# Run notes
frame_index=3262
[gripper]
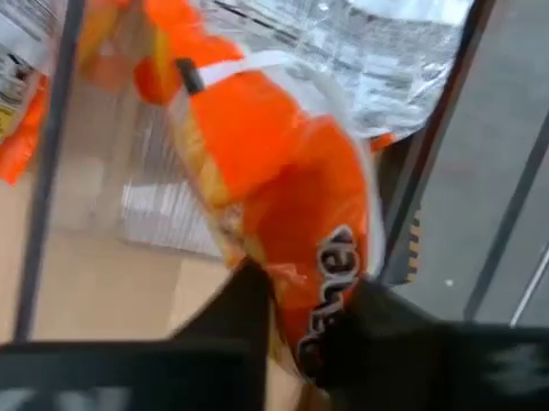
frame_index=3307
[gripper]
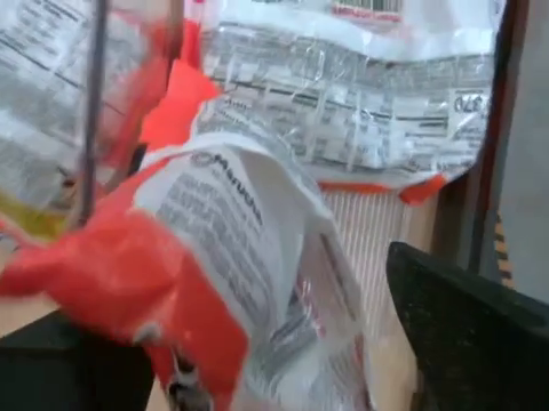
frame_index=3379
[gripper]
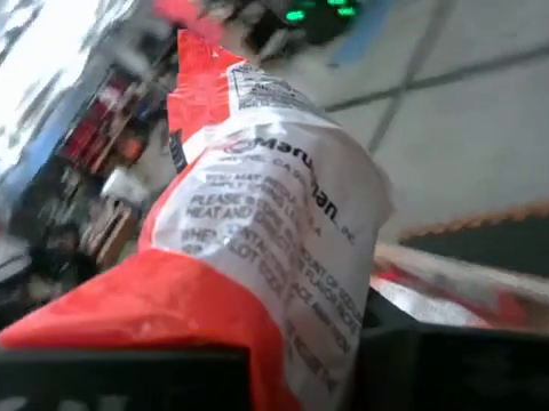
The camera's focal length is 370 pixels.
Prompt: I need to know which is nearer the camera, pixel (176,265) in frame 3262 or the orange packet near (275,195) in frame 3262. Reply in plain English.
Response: Of pixel (176,265) in frame 3262 and the orange packet near (275,195) in frame 3262, the camera is closer to the orange packet near (275,195) in frame 3262.

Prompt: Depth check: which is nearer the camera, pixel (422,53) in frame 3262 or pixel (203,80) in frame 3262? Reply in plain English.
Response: Pixel (422,53) in frame 3262 and pixel (203,80) in frame 3262 differ in depth, and the closer of them is pixel (203,80) in frame 3262.

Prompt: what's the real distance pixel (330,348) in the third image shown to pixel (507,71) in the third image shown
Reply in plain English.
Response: Taking depth into account, pixel (330,348) in the third image shown and pixel (507,71) in the third image shown are 190.1 cm apart.

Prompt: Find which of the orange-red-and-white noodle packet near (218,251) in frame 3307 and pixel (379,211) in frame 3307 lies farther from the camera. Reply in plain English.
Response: Of the two, the orange-red-and-white noodle packet near (218,251) in frame 3307 and pixel (379,211) in frame 3307, the farther is pixel (379,211) in frame 3307.

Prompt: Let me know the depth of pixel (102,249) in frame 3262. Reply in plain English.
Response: The range from the camera to pixel (102,249) in frame 3262 is 17.8 cm.

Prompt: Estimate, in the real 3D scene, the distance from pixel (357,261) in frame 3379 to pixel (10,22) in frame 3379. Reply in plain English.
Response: Between pixel (357,261) in frame 3379 and pixel (10,22) in frame 3379, the distance is 413.9 cm.

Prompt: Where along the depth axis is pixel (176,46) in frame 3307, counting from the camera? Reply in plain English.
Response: Along the camera's viewing axis, pixel (176,46) in frame 3307 is 16.2 cm out.

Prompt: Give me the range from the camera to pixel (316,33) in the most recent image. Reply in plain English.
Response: Pixel (316,33) in the most recent image has a depth from the camera of 332.3 cm.

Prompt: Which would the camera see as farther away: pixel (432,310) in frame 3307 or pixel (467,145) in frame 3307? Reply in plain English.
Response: Comparing how far pixel (432,310) in frame 3307 and pixel (467,145) in frame 3307 are from the camera, the farther is pixel (467,145) in frame 3307.

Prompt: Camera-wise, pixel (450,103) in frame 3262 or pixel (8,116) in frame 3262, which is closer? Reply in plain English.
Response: Looking at pixel (450,103) in frame 3262 and pixel (8,116) in frame 3262, what sits nearer the lens is pixel (8,116) in frame 3262.

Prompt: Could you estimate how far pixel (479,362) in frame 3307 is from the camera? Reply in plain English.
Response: The range from the camera to pixel (479,362) in frame 3307 is 7.3 cm.

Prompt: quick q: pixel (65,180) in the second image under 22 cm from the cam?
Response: Yes

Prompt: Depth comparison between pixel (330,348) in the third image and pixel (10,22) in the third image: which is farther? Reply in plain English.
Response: For pixel (330,348) in the third image versus pixel (10,22) in the third image, the deeper object is pixel (10,22) in the third image.

